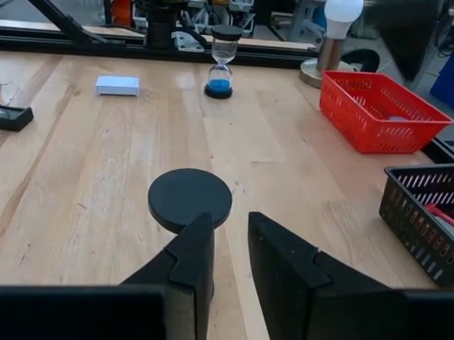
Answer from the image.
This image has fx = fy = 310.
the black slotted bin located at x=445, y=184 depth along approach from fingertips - 18.6cm.
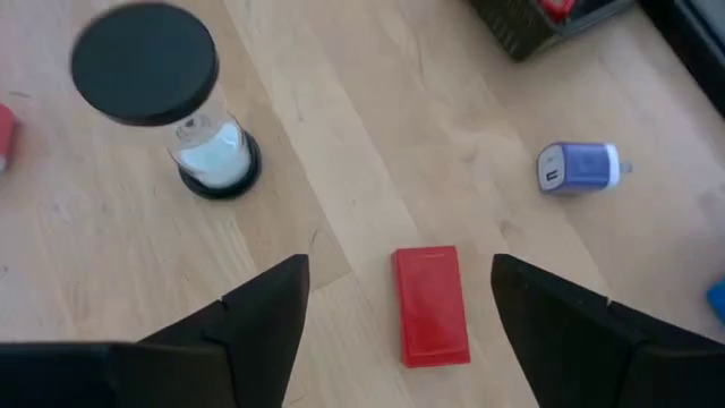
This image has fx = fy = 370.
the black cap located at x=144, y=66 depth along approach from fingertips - 3.2cm.
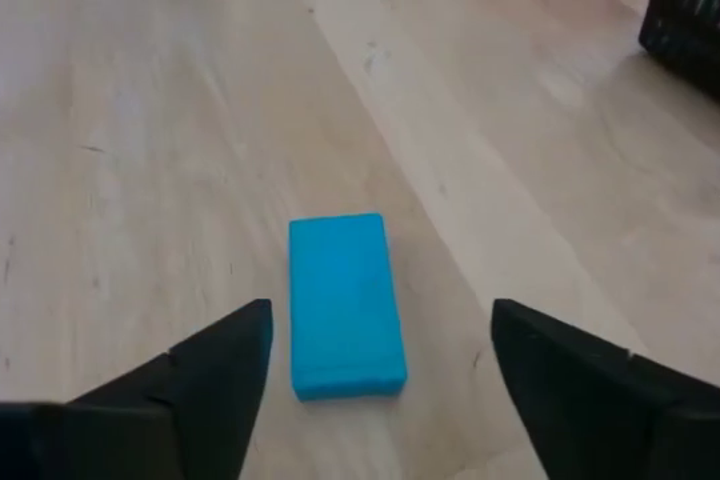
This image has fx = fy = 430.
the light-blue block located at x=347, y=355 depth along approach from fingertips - 1.5cm.
